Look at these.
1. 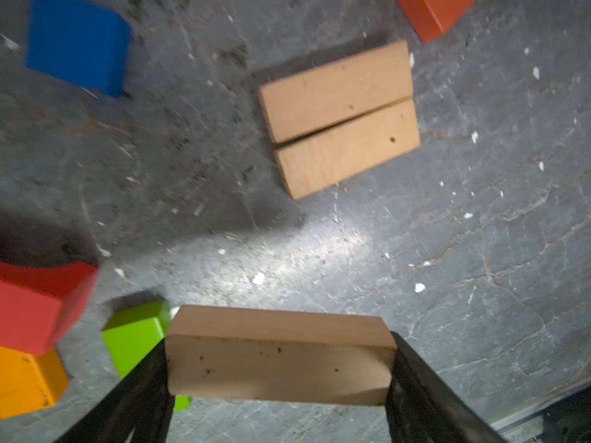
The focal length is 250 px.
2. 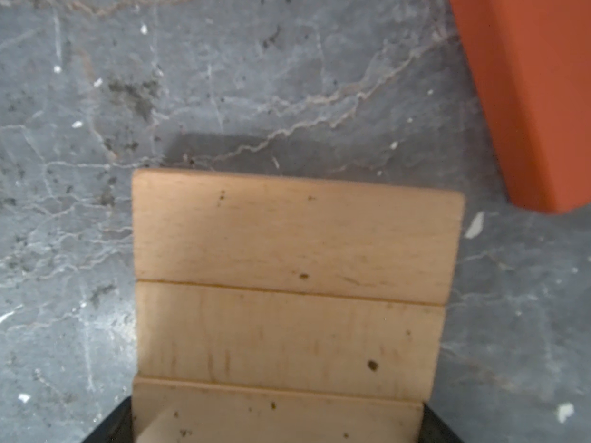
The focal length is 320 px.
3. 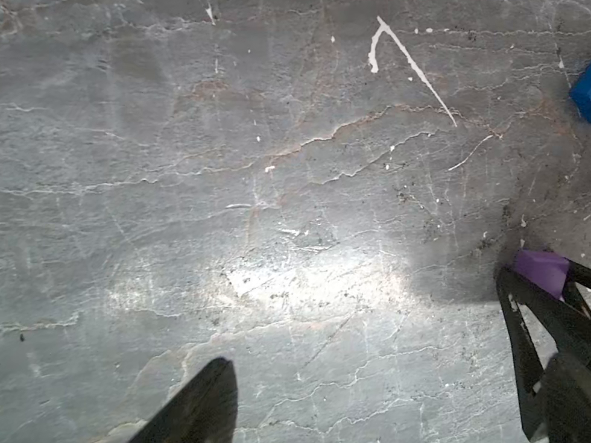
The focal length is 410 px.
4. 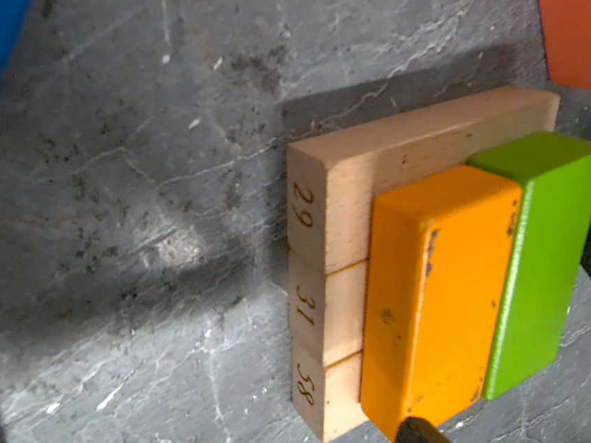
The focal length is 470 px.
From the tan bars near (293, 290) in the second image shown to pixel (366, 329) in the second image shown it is 2.0 cm.
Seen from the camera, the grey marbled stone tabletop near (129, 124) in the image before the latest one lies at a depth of 18.8 cm.
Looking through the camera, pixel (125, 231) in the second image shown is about 8.7 cm away.
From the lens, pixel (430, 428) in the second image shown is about 8.0 cm away.
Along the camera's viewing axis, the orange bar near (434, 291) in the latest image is 10.5 cm out.
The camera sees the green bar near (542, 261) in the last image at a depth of 12.5 cm.
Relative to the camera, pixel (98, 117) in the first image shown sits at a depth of 10.9 cm.
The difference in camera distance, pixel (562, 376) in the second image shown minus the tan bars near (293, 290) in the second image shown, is 2.1 cm.
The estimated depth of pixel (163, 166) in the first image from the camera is 12.2 cm.
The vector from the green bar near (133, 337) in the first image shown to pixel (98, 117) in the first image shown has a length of 10.4 cm.
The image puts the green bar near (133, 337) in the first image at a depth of 12.7 cm.
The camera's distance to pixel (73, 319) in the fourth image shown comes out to 8.9 cm.
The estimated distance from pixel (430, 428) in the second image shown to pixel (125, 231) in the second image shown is 9.3 cm.
